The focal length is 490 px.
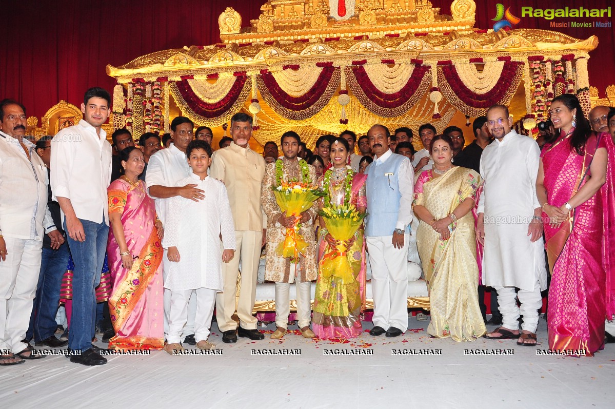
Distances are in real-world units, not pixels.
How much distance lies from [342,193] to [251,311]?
1220mm

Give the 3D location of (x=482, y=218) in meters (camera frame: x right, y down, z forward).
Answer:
(1.41, 0.12, 3.91)

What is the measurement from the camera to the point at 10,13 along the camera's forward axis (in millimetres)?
11102

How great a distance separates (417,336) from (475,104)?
202 inches

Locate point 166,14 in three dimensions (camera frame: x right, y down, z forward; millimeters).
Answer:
(-3144, -4245, 10859)

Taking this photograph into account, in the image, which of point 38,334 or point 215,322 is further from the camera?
point 215,322

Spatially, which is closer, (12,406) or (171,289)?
(12,406)

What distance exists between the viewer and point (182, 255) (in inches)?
141

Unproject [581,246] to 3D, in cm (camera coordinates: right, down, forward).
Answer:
(185, 28, 327)

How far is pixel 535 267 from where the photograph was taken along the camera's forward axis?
3.59 m

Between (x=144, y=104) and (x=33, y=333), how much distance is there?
5755mm

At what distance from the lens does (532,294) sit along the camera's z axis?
3.63 meters

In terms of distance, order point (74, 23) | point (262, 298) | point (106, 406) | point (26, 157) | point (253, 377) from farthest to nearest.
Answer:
point (74, 23)
point (262, 298)
point (26, 157)
point (253, 377)
point (106, 406)

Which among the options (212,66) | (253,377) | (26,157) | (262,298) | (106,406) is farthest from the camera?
(212,66)

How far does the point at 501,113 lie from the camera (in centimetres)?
373

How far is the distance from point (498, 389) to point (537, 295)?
1.40 m

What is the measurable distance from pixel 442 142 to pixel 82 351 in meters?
3.03

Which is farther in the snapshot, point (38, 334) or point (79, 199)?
point (38, 334)

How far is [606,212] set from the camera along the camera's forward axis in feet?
11.1

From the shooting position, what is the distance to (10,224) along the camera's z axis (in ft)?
10.5

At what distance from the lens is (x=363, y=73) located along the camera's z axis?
817 cm

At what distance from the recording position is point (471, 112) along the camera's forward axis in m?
7.95

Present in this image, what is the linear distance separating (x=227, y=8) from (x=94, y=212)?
25.3ft
